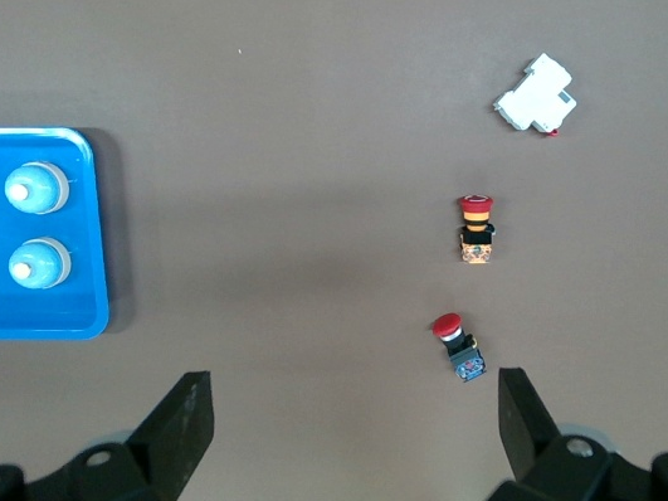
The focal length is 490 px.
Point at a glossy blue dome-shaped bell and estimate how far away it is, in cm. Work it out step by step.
Location: (37, 186)
Edges: (37, 161), (37, 213)
Size in pixels = 213 - 161 = 52 px
True size: about 6.2 cm
Distance from the camera = focal length * true size / size in pixels = 490 * 6.2 / 52 = 58.4 cm
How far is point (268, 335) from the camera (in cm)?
62.8
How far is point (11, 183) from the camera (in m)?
0.564
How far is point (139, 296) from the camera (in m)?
0.627
